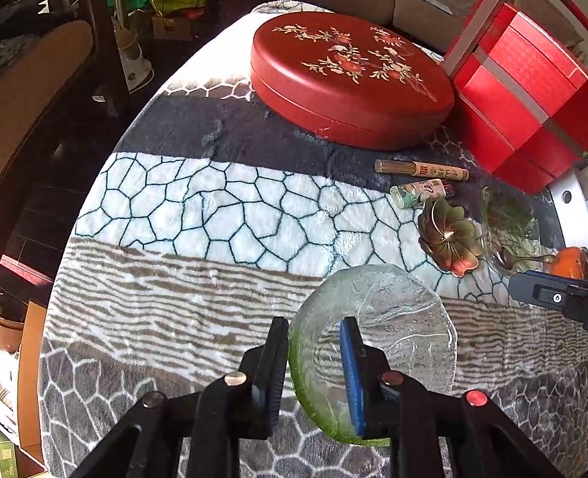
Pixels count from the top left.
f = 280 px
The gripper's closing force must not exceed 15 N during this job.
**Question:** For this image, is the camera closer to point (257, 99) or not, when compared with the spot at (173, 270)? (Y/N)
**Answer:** N.

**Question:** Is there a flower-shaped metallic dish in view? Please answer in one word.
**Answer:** Yes.

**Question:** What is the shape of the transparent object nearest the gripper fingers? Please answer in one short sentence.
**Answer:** The transparent object is round.

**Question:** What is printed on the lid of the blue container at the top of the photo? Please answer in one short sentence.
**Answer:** The container is red rather than blue, and its lid bears a floral design.

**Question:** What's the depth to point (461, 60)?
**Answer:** 267 millimetres.

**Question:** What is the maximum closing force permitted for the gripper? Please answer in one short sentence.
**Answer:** The maximum permitted closing force is 15 N.

